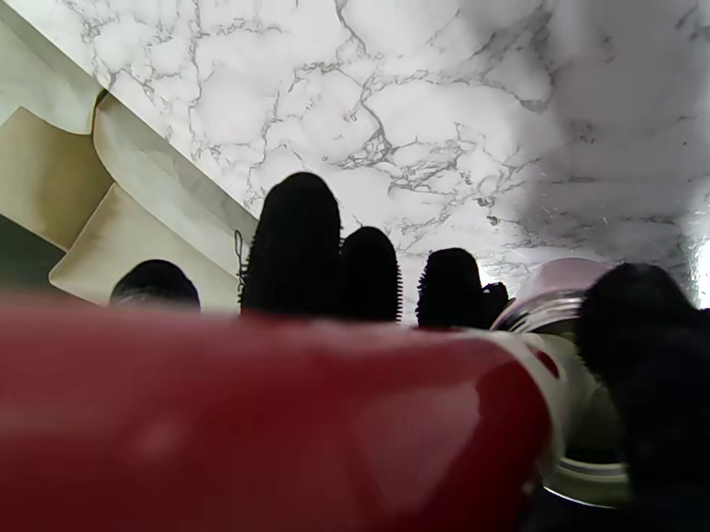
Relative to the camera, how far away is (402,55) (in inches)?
9.51

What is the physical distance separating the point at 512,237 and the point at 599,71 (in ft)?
0.560

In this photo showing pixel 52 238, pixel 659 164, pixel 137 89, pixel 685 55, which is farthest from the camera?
pixel 52 238

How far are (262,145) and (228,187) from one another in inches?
4.34

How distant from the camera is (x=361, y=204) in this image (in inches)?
15.76

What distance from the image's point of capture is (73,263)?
1.575 ft

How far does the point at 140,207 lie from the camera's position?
542 mm

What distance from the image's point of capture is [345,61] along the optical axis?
0.846ft

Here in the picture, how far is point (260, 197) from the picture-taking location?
1.496 ft

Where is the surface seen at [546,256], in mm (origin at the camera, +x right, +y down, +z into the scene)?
(173, -9, 375)

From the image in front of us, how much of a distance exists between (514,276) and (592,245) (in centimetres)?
9.5

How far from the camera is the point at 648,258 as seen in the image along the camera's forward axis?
0.330 meters

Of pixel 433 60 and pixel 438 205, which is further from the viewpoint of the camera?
pixel 438 205

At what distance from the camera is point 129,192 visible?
0.525 meters

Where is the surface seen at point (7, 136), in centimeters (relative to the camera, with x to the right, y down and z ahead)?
(-37.4, -14.0, 41.4)

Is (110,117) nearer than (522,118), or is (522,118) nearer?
(522,118)

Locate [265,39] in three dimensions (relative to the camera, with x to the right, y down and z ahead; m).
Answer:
(-0.058, -0.148, 0.262)

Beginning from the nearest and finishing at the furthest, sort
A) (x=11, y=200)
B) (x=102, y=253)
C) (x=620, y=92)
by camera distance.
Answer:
(x=620, y=92)
(x=11, y=200)
(x=102, y=253)

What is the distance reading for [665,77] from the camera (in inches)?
8.09

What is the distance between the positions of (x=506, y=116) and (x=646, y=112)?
71mm

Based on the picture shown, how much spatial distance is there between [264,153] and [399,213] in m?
0.139

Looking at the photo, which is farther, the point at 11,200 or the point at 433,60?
the point at 11,200

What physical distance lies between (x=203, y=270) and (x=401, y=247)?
0.342m
